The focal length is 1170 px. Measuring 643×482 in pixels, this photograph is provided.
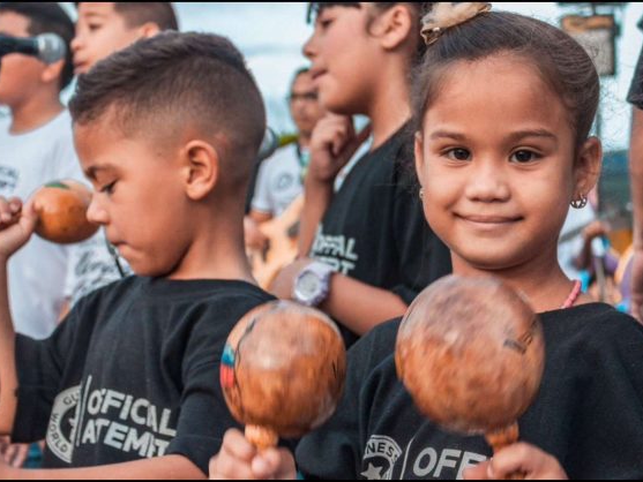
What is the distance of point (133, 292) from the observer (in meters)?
2.38

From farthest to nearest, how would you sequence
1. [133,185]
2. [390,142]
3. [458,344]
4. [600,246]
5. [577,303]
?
[600,246], [390,142], [133,185], [577,303], [458,344]

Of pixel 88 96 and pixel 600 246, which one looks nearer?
pixel 88 96

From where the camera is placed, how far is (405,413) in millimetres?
1745

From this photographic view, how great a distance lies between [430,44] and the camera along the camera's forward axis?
2.03m

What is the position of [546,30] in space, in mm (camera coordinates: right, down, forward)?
(358, -335, 1877)

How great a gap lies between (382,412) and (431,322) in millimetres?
745

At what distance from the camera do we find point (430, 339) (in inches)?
41.6

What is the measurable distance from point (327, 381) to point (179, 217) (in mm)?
1162

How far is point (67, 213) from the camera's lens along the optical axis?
2479mm

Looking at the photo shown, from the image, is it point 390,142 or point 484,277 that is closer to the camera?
point 484,277

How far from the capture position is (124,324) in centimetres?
228

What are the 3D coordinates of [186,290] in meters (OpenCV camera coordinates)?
(-0.26, 0.09, 2.24)

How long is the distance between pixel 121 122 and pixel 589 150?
36.7 inches

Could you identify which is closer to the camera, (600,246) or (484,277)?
(484,277)

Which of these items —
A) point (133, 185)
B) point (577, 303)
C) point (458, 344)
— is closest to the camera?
point (458, 344)

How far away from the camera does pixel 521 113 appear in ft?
5.59

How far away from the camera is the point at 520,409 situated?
1068 mm

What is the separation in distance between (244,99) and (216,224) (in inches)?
12.0

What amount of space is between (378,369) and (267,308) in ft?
2.22

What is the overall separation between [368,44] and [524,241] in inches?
57.9

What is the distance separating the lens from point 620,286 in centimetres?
549

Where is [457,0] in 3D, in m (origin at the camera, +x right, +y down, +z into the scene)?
(0.27, -0.48, 2.36)
